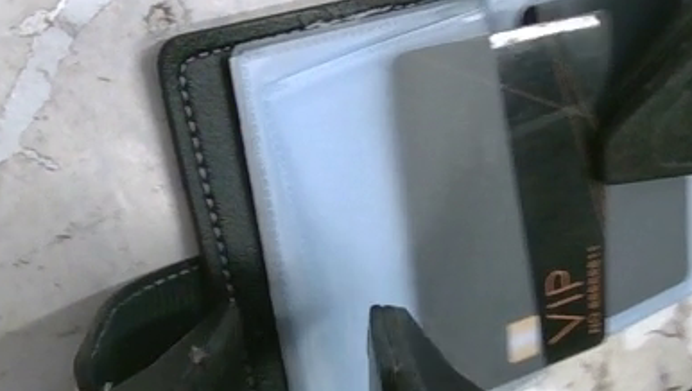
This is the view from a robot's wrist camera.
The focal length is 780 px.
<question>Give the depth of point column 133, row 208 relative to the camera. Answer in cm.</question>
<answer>14.2 centimeters from the camera.</answer>
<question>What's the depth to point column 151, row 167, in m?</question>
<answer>Roughly 0.143 meters.</answer>
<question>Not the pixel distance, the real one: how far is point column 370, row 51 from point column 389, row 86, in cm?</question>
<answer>Best guess: 0.8 centimeters.</answer>
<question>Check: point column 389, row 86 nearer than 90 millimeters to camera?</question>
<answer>no</answer>
